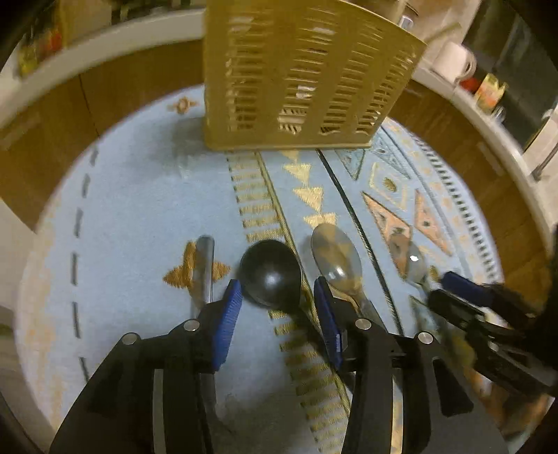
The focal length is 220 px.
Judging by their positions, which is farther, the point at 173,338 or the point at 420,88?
the point at 420,88

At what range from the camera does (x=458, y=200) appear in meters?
0.22

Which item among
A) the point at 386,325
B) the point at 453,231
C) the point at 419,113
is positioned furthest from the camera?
the point at 419,113

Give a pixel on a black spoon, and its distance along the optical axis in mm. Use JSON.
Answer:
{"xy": [271, 275], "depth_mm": 114}

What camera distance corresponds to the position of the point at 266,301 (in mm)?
114

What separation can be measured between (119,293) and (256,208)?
0.379ft

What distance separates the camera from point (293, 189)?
170 mm

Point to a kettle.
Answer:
(457, 66)

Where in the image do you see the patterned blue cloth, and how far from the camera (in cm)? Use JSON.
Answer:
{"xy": [139, 209], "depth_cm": 13.8}

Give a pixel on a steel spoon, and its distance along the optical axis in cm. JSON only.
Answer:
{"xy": [336, 260], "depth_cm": 14.2}

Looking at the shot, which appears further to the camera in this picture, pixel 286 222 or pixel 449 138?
pixel 449 138

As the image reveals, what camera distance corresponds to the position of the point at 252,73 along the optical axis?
0.379ft

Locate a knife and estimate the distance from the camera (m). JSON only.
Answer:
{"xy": [204, 269], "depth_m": 0.128}

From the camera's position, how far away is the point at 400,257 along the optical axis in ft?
0.52

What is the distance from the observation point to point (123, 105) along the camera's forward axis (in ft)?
0.84

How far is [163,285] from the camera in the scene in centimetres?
11.9

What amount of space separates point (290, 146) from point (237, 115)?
0.06m

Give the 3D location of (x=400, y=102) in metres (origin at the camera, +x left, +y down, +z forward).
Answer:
(-0.371, -0.391, 0.487)

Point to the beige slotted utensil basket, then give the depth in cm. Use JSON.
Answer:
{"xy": [299, 77], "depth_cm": 12.4}

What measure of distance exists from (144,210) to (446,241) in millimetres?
286

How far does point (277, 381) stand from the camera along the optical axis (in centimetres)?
10.4

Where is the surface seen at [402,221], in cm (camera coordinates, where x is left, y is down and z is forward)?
(-11.6, -1.0, 17.7)

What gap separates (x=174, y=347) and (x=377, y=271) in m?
0.14
